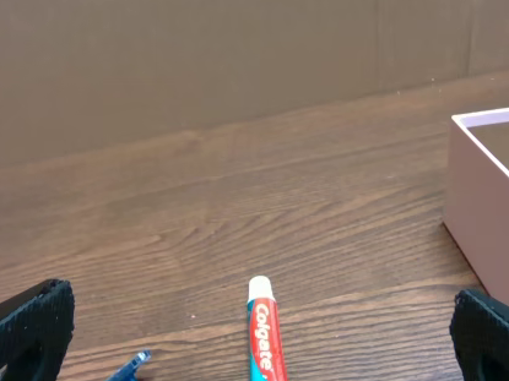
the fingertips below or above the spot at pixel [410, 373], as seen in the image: Above.
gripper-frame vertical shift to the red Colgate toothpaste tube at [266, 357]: Down by 15 centimetres.
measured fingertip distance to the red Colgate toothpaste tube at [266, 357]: 18 centimetres.
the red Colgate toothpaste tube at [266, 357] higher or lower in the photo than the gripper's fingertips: Lower.
